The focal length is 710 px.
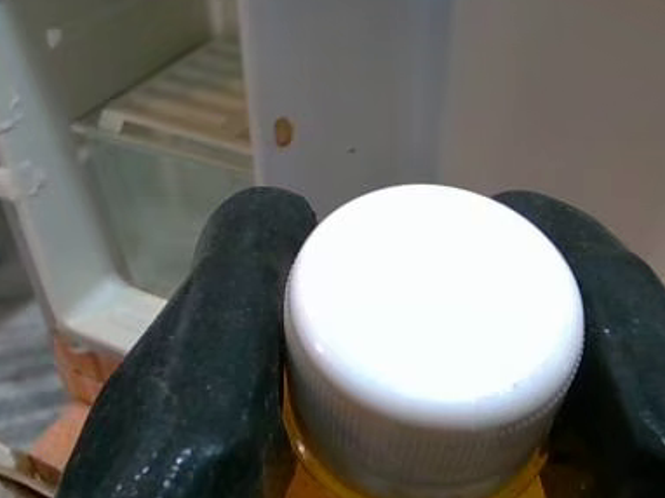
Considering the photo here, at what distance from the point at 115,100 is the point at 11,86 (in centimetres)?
10.8

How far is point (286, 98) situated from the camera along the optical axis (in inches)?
12.08

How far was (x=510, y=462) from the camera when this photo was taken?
0.215 ft

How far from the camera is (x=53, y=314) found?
823 millimetres

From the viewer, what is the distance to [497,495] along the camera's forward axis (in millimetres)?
70

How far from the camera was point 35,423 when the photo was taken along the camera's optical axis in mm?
1020

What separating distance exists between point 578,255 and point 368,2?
242 millimetres

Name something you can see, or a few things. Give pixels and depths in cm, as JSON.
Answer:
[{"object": "white cap", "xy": [434, 321], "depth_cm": 6.3}]

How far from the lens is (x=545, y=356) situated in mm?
61

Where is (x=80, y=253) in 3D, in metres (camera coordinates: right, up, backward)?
(-0.284, -0.003, -0.812)

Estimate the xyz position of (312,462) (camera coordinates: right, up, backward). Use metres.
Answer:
(-0.002, -0.021, -0.071)

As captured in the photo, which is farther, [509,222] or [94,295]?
[94,295]

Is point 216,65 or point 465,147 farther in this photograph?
point 216,65

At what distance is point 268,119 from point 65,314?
60.1 cm

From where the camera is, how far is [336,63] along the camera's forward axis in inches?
11.93

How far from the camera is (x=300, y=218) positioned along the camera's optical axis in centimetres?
8.1

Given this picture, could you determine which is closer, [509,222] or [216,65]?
[509,222]

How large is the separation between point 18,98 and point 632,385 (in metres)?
0.709
